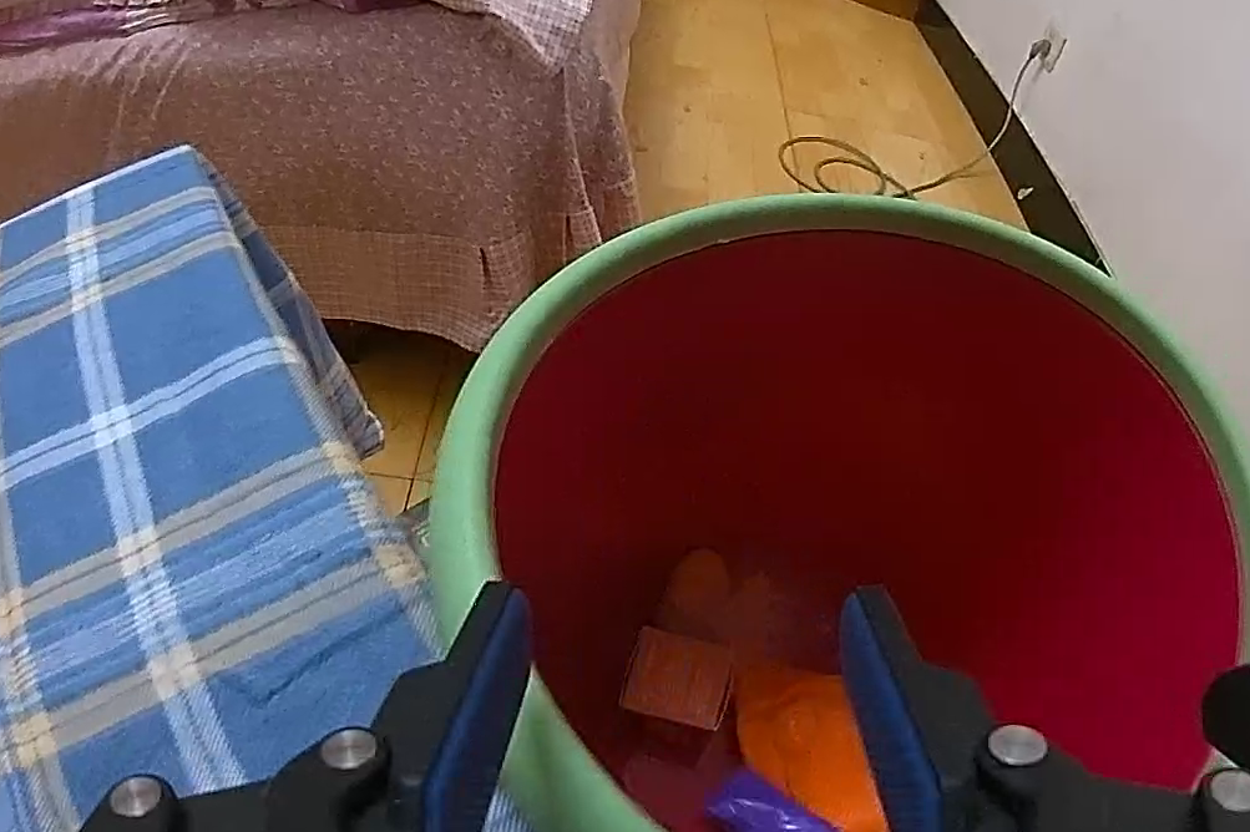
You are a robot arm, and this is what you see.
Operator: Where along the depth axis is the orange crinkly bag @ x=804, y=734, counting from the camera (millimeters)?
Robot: 363 mm.
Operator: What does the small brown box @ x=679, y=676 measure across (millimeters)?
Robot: 50 mm.
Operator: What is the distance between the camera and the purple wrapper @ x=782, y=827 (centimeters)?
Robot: 31 cm.
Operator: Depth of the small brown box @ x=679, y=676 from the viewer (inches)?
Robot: 14 in.
